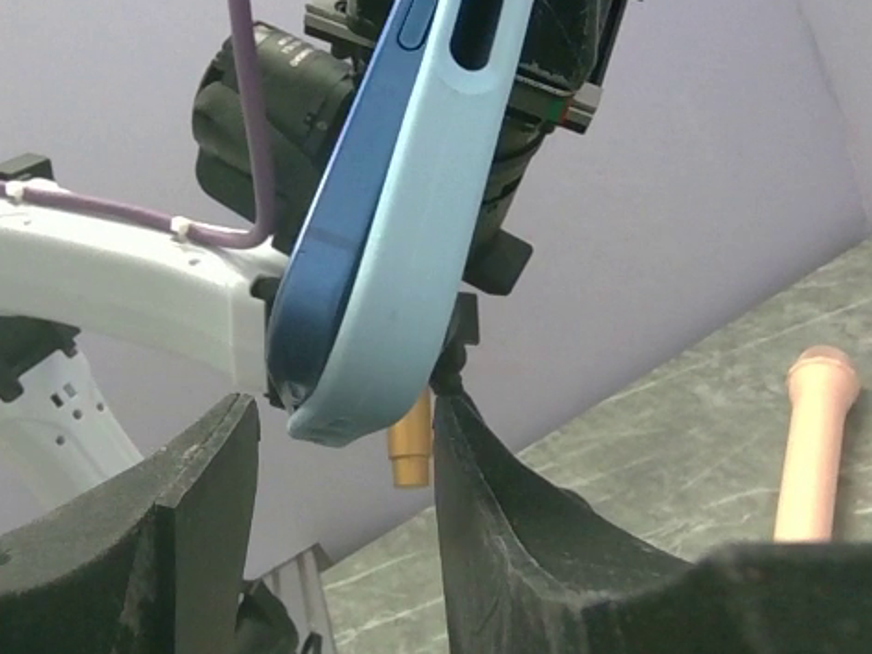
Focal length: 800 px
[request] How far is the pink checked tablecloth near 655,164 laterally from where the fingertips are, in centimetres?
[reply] not found
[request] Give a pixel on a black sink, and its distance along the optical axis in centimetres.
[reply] no black sink in view
[request] Which side would I find the case near 416,187 on relative to my fingers, left or right?
[reply] right
